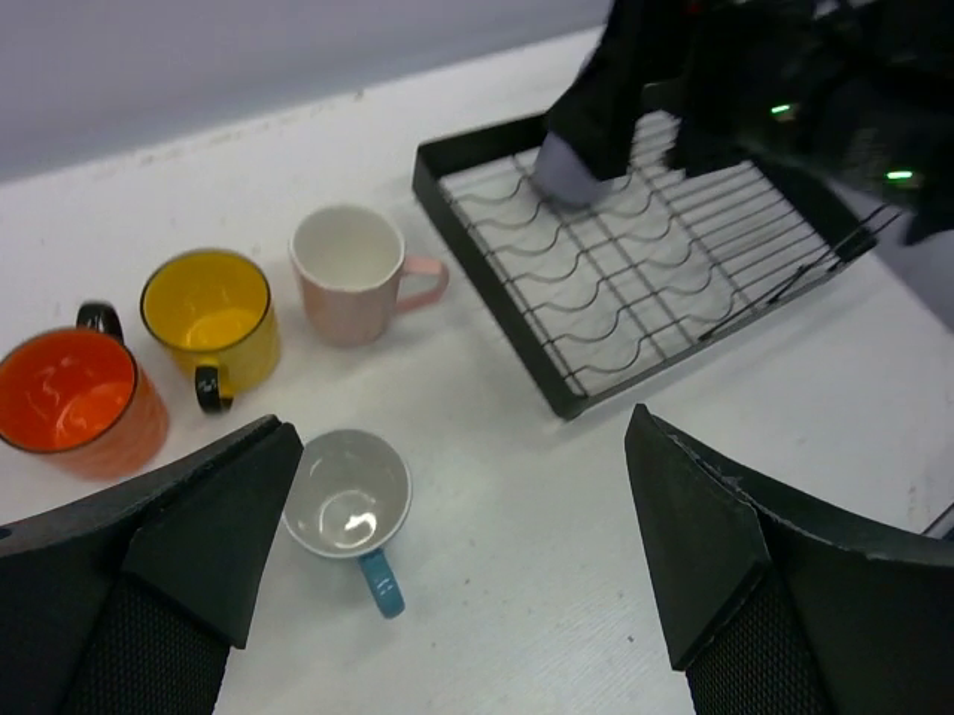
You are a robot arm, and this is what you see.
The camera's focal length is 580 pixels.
- To move the yellow mug closer to the middle of the picture, which way would it have to go, right or left?
= right
- Should the camera pan right to bring the yellow mug to the centre of the shot?
= no
